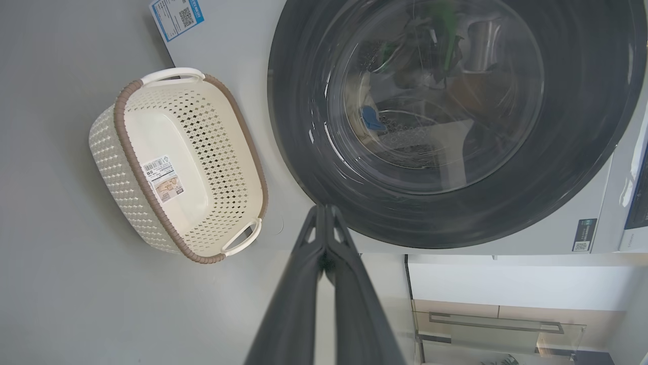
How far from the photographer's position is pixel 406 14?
349 millimetres

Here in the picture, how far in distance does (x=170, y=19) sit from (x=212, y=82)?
14.7cm

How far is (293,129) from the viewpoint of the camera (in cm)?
42.7

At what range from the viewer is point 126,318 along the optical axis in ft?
1.36

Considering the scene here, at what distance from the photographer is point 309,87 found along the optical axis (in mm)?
411

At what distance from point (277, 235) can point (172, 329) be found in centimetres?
28.3

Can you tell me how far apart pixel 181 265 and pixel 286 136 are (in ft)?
1.21

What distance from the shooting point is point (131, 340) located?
41.4 cm

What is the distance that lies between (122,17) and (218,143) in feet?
1.08

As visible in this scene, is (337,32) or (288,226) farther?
(288,226)

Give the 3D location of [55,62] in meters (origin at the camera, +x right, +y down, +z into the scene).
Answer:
(-0.434, -0.211, 0.368)

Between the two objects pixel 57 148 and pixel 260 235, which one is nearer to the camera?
pixel 57 148

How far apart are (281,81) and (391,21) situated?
18.7cm

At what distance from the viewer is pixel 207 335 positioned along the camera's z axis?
0.56m

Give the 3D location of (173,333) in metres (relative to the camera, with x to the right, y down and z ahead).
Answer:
(-0.307, 0.289, 0.488)

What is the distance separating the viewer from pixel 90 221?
0.39 m

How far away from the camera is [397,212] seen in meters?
0.47

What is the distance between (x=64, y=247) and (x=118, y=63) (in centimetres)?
35.2

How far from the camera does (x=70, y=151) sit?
375mm

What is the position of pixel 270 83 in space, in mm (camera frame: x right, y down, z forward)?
(-85, -176, 393)

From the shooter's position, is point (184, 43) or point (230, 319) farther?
point (230, 319)
